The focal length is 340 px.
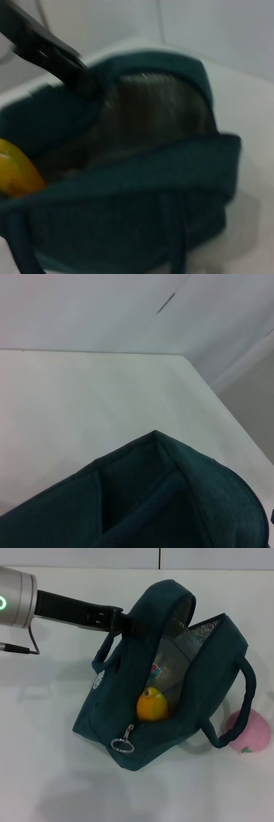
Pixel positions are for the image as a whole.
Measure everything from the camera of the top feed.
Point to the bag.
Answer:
(133, 189)

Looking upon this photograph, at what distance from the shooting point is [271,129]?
1.620 feet

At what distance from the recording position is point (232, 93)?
0.571 m

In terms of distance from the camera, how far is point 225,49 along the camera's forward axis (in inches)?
23.86

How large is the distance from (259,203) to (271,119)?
15.5 centimetres

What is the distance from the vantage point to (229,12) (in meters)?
0.555

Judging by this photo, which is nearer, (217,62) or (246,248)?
(246,248)

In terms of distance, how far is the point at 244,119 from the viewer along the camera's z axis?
0.524m

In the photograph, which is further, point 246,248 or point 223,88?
point 223,88

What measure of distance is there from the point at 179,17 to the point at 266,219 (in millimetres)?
425

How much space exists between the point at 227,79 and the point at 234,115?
0.095 metres

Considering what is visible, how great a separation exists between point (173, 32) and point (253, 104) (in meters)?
0.249

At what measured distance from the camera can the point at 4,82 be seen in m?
1.479

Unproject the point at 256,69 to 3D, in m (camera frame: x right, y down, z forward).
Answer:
(0.197, -0.112, 0.579)

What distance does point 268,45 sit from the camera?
0.530 m

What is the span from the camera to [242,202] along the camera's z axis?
406 mm

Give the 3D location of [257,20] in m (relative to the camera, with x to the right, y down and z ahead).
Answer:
(0.179, -0.172, 0.521)
